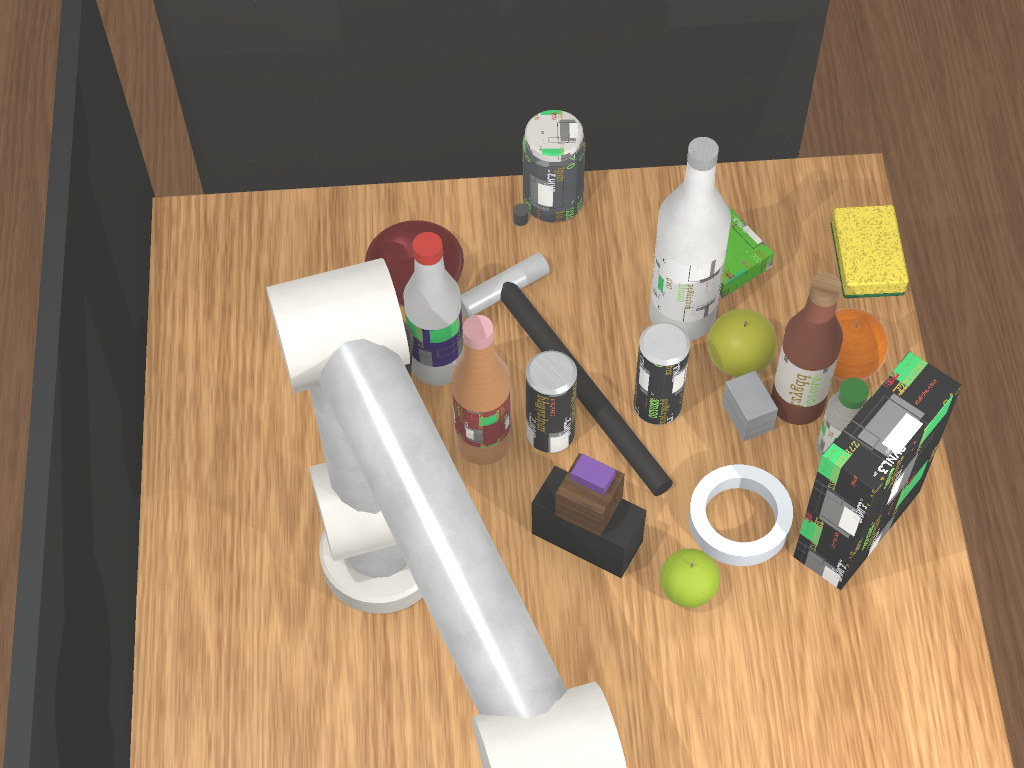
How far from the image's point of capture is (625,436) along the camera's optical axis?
6.462 ft

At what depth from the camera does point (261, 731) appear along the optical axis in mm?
1832

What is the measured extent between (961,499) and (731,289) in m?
1.091

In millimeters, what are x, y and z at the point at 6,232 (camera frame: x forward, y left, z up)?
(3309, 914, 274)

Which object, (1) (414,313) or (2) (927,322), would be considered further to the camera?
(2) (927,322)

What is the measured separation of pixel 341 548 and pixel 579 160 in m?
0.556

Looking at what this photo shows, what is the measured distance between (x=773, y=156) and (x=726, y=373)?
84.7 centimetres

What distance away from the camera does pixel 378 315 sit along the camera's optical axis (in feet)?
5.089

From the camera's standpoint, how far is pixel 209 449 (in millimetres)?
1996

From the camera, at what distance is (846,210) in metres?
2.113

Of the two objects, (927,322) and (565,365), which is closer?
(565,365)

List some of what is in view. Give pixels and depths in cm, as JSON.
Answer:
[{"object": "block", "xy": [749, 405], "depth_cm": 196.1}]

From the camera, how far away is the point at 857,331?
197.5cm

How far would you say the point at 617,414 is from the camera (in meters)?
1.986

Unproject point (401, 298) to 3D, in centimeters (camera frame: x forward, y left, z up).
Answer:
(208.6, 12.6, 9.7)

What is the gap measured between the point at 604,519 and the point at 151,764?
512 millimetres

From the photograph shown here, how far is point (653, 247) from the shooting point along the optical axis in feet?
6.973

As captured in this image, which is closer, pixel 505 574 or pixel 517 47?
pixel 505 574
